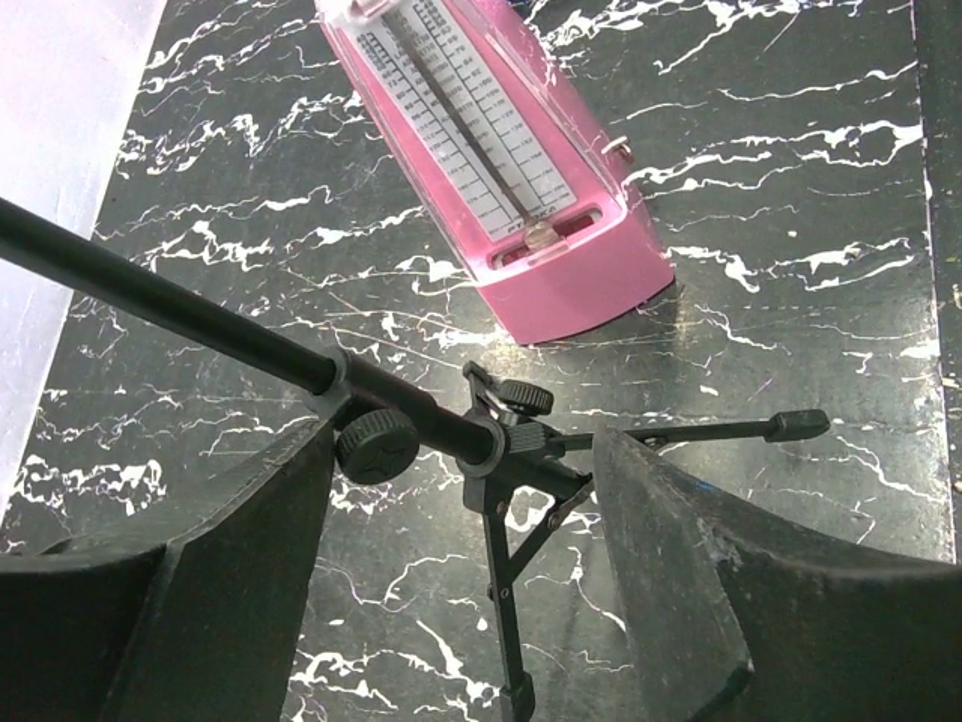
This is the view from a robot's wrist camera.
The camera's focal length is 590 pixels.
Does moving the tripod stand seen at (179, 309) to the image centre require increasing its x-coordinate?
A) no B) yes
B)
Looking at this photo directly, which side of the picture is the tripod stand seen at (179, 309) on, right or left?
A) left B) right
A)
